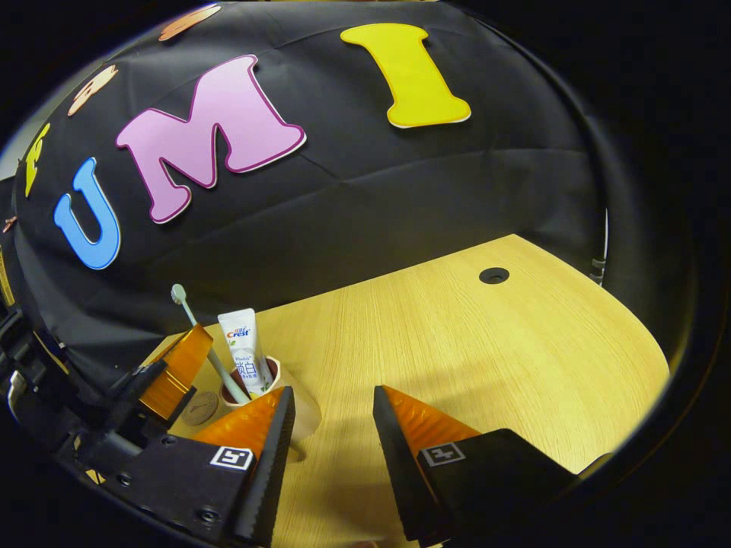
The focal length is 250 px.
Input: What is the depth value of the surface at (x=410, y=195)?
a) 17.4 inches b) 31.5 inches c) 56.9 inches d) 102.8 inches
Output: a
Input: quick q: the surface at (x=269, y=246) farther from cam than the surface at (x=143, y=346)?
a) No b) Yes
Output: a
Input: Along the viewing direction, how far away is the surface at (x=125, y=292)?
a) 26.6 inches b) 17.4 inches
Output: b
Input: I wonder if the surface at (x=448, y=237) is further away from the camera than the surface at (x=204, y=114).
a) Yes b) No
Output: a
Input: Compute the depth of the surface at (x=445, y=319) in camera coordinates.
a) 8.0 inches b) 13.5 inches
Output: b
Input: how far between the surface at (x=269, y=246) and the surface at (x=410, y=195)
a) 11.9 inches b) 8.3 inches
Output: a
Input: Let me check the distance from the surface at (x=445, y=319) to the surface at (x=143, y=346).
a) 65.1 inches b) 39.0 inches c) 14.0 inches d) 23.4 inches
Output: b
